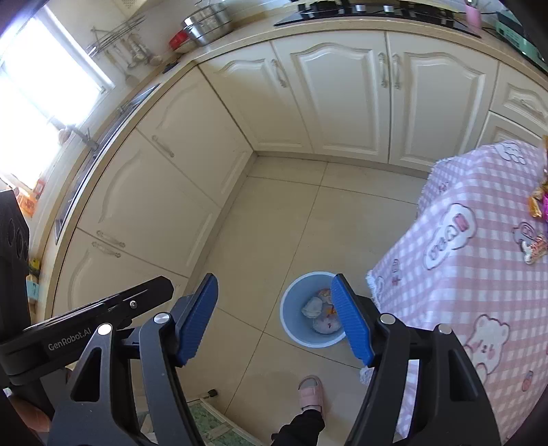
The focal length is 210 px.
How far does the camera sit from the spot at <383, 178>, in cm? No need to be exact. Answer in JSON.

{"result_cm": 97}

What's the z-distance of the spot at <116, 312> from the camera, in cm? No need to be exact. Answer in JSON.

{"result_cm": 9}

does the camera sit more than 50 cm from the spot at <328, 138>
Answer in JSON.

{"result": true}

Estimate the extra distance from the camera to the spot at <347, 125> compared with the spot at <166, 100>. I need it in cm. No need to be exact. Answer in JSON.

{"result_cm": 14}

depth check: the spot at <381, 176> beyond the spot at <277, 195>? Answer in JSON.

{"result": false}

